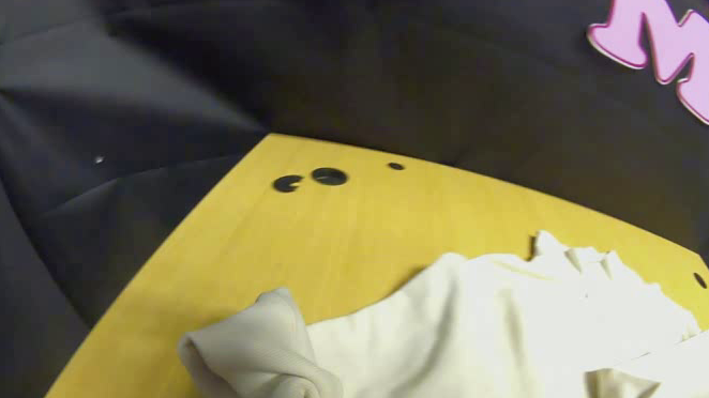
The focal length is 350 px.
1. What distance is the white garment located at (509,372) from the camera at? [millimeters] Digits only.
216
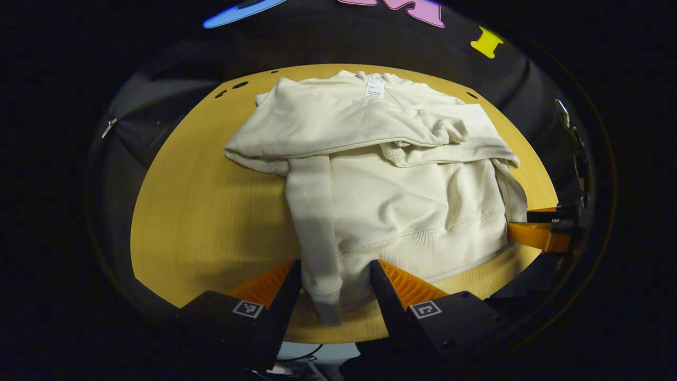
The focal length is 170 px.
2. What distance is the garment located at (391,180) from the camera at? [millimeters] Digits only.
177
